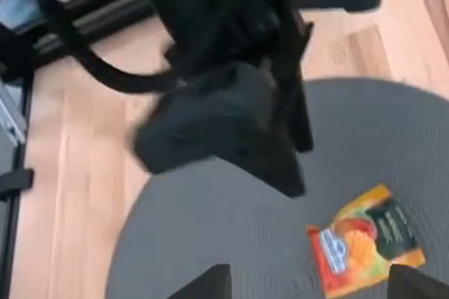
(1) What gripper opening do I need for the orange tea packet at x=365, y=242 (cm)?
Solution: 7.4
(2) Depth reading at the orange tea packet at x=365, y=242 (cm)?
Solution: 31.4
